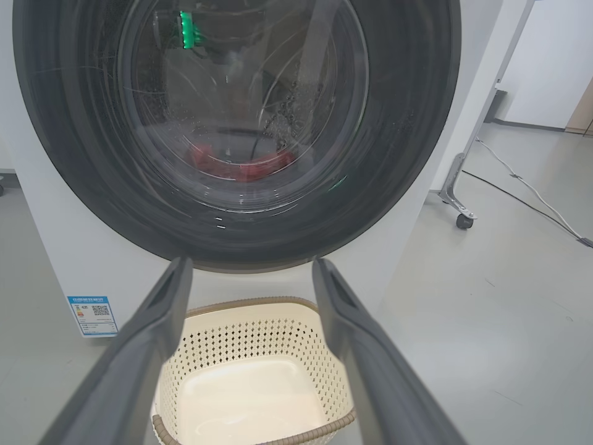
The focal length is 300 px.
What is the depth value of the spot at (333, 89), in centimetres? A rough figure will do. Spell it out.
Forty-one centimetres
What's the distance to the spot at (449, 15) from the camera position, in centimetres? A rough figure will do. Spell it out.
Thirty-three centimetres
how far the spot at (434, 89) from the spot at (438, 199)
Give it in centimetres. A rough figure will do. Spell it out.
One hundred centimetres
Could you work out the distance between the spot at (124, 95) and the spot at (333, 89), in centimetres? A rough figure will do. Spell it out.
Twenty-six centimetres
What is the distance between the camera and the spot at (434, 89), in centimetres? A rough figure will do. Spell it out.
Thirty-six centimetres
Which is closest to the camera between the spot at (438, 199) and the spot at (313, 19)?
The spot at (313, 19)
